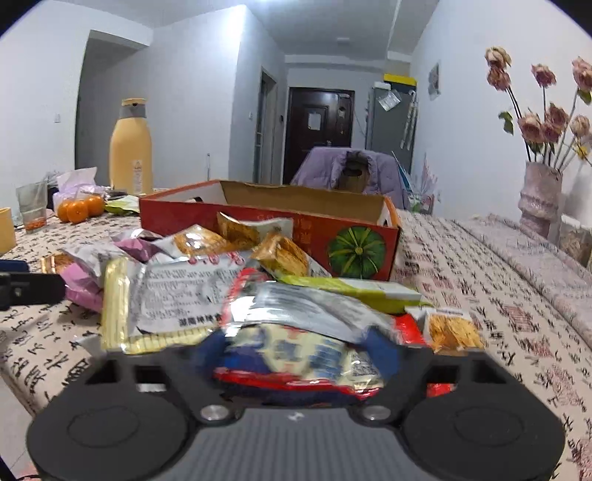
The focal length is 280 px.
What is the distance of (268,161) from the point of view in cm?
411.4

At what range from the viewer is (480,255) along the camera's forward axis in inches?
16.89

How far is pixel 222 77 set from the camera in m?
2.377

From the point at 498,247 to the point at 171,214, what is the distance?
0.585m

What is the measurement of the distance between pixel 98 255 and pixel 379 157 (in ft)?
4.212

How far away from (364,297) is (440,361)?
13.7 centimetres

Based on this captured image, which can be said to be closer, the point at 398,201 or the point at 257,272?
the point at 257,272

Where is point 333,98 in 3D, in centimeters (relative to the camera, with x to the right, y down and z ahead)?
(62.7, -293.9, 411.2)

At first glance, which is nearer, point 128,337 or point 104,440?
point 104,440

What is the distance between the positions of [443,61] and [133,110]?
87.89 inches

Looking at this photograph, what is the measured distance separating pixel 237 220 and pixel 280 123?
4.640m

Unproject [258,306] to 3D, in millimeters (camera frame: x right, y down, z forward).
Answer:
(-19, 20, 138)

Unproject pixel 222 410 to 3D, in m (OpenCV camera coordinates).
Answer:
(-0.017, 0.033, 0.056)

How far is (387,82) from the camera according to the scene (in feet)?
8.594

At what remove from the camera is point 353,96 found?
158.11 inches

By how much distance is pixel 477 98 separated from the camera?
1.066 meters

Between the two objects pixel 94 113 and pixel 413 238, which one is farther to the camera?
pixel 94 113

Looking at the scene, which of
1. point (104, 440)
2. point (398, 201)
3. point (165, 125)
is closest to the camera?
point (104, 440)

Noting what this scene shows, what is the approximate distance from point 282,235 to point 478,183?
53.80 inches

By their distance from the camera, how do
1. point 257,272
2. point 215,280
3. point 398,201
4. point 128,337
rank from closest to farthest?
point 128,337 → point 215,280 → point 257,272 → point 398,201

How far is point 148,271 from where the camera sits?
176 millimetres

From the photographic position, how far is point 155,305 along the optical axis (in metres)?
0.166

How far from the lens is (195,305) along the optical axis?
180 millimetres
